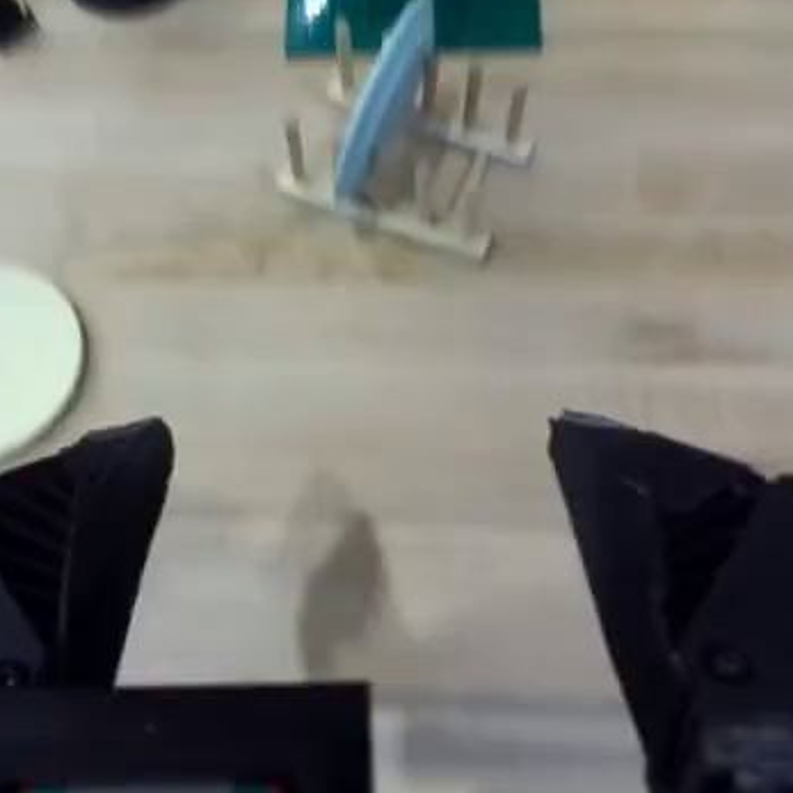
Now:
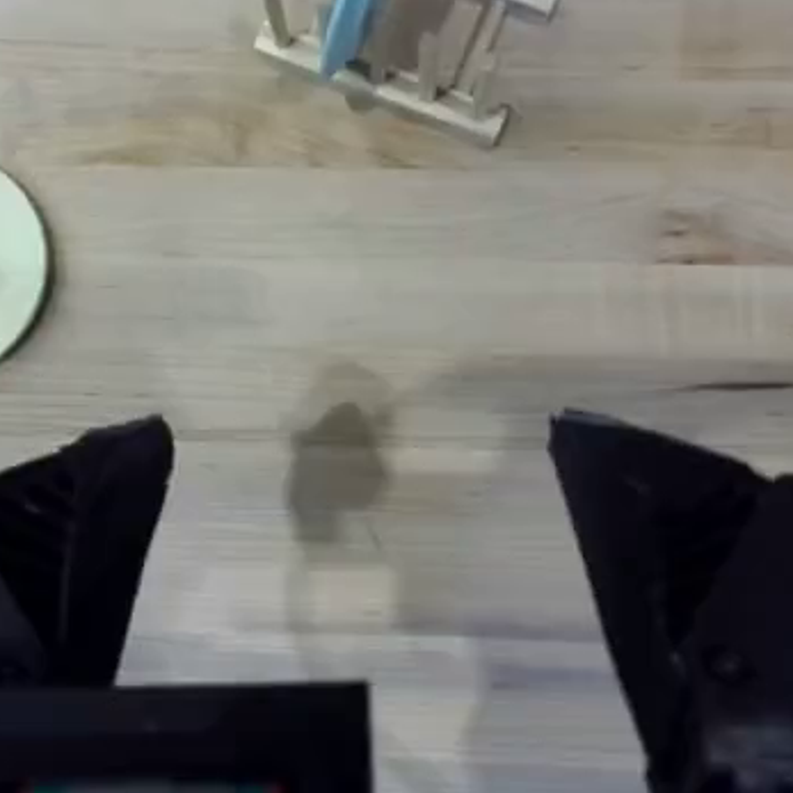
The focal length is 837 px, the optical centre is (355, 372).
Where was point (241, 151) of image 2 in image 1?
[260, 270]
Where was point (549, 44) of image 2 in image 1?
[526, 189]
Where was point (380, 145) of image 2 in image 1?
[382, 267]
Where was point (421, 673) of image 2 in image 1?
[423, 755]
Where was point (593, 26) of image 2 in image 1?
[562, 173]
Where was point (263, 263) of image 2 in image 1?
[278, 362]
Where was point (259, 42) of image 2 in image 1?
[280, 182]
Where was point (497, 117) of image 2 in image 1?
[483, 239]
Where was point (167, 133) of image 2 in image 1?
[199, 254]
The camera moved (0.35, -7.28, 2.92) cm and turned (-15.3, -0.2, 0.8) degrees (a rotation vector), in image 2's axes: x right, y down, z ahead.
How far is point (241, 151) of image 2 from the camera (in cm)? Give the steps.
In image 1: (260, 270)
Lens distortion: small
Without the rotation = (260, 270) rotated by (15.3, 0.2, -0.8) degrees = (253, 31)
Disparity in y = 31 - 151 = -120 px
Pixels from centre = 31 - 372 = -341 px
Depth = (focal length × move down - pixels from centre × move ahead) / disparity = (837 × (-7.28) - (-341) × 2.92) / (-120) = (-6093.36 - (-995.72)) / (-120) = -5097.64 / (-120) = 42.5 cm
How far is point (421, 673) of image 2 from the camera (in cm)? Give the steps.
In image 1: (423, 755)
Lens distortion: small
Without the rotation = (423, 755) rotated by (15.3, 0.2, -0.8) degrees = (424, 508)
Disparity in y = 508 - 673 = -165 px
Pixels from centre = 508 - 372 = 136 px
Depth = (focal length × move down - pixels from centre × move ahead) / disparity = (837 × (-7.28) - 136 × 2.92) / (-165) = (-6093.36 - 397.12) / (-165) = -6490.48 / (-165) = 39.3 cm
